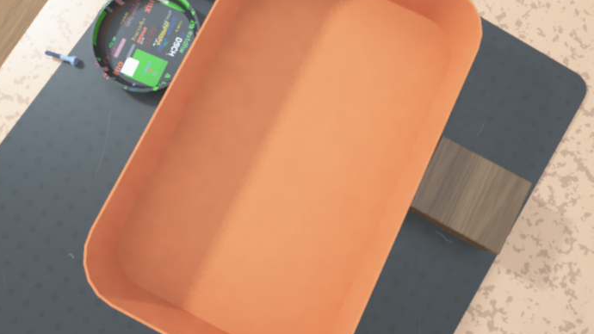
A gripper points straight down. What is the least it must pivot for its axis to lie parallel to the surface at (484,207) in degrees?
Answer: 90 deg
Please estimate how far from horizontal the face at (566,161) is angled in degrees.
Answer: 0 deg
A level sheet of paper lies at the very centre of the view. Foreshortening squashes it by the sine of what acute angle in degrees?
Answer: 86 deg
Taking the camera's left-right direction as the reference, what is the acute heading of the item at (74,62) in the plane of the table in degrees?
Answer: 16 deg
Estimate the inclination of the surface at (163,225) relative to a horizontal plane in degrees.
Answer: 0 deg
